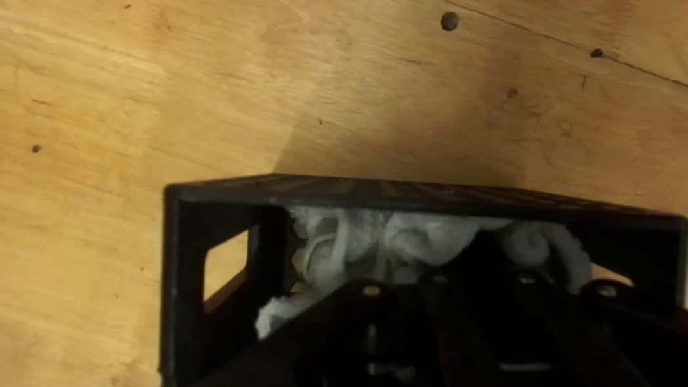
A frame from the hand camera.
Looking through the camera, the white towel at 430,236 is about 15.2 centimetres away.
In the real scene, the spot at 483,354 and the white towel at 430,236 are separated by 6.5 centimetres, point to point.
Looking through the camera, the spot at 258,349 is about 9.9 centimetres away.
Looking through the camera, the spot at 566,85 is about 24.5 centimetres away.
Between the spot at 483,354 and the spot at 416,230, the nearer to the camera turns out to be the spot at 483,354.
